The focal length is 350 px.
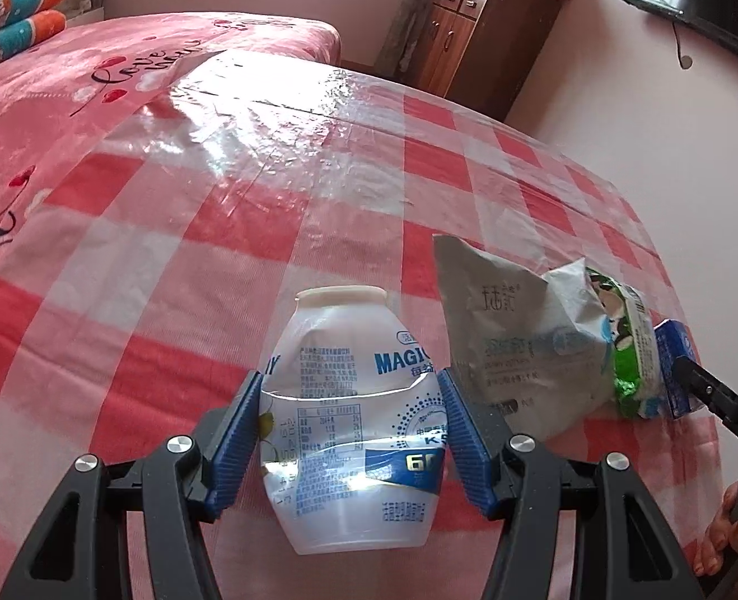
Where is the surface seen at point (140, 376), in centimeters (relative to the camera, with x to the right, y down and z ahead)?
(-8.8, 3.0, 10.9)

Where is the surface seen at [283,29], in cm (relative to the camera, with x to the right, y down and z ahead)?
(-25.6, -84.5, 80.3)

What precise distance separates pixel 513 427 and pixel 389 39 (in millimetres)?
2427

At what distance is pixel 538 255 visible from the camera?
22.6 centimetres

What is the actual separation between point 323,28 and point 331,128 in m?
1.149

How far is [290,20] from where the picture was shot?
984 mm

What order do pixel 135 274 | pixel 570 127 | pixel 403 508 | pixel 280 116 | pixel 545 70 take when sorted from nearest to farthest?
pixel 403 508 < pixel 135 274 < pixel 280 116 < pixel 570 127 < pixel 545 70

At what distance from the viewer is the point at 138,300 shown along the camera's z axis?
0.125m

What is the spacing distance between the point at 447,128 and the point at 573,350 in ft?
0.845

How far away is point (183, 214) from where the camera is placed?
0.157m

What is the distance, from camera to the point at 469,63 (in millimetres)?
1105

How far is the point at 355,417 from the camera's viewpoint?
9.5 cm

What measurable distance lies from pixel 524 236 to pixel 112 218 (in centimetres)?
26.8

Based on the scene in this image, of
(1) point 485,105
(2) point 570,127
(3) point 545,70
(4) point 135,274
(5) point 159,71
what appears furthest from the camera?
(1) point 485,105

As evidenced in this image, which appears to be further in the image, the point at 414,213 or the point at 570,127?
the point at 570,127

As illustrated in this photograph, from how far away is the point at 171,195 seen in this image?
16.2 cm

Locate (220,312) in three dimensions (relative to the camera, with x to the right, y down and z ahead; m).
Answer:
(-0.062, 0.005, 0.135)

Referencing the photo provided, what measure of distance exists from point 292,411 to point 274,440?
0.011 meters

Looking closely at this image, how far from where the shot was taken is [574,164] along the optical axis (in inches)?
15.33

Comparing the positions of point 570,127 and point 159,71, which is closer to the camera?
point 159,71

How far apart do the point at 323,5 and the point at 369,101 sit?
219.6 cm

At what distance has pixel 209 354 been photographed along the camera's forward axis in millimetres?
124
